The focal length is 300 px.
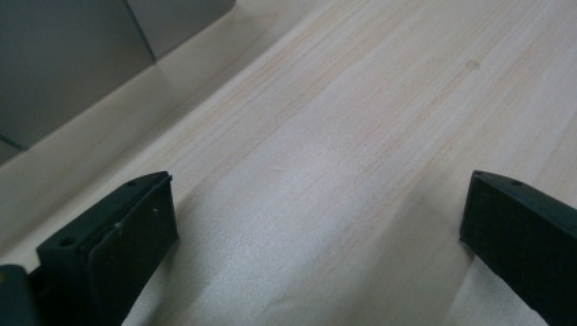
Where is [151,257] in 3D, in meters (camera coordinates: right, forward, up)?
(-0.034, 0.072, -0.023)

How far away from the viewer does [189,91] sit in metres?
0.123

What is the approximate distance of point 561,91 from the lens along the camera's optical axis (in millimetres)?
124

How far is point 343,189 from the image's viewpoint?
4.10 inches

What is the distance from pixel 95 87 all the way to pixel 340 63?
0.329ft

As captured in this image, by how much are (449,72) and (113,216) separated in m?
0.137

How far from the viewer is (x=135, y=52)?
0.116 metres

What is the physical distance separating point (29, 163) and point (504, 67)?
0.647ft

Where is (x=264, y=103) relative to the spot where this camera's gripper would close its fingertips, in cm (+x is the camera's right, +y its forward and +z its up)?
(-1.9, 0.7, 3.2)

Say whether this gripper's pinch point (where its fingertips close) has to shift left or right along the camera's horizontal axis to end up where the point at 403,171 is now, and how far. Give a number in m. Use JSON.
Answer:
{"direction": "right", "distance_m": 0.032}

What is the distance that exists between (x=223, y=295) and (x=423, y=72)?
0.119 metres

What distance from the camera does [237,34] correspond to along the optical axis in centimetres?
13.8

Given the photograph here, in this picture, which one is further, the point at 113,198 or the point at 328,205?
the point at 328,205

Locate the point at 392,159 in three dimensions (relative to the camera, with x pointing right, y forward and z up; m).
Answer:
(0.039, 0.109, 0.001)

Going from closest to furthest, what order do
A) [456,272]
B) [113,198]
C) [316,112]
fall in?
1. [113,198]
2. [456,272]
3. [316,112]

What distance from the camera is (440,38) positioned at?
138 millimetres

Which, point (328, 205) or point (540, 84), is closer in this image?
point (328, 205)

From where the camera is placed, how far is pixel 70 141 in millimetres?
111

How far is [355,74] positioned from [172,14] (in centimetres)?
8.0

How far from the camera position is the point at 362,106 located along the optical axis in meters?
0.120

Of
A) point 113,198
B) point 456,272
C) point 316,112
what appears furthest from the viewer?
point 316,112

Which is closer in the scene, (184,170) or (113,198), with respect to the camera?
(113,198)

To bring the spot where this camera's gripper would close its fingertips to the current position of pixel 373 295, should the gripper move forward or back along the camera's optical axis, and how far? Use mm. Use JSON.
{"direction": "back", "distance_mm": 24}

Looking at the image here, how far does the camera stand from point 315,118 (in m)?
0.117

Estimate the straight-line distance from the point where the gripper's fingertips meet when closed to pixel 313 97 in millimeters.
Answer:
36

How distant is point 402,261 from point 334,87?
7.2cm

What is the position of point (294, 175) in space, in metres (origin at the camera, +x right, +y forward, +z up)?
(0.002, 0.106, -0.005)
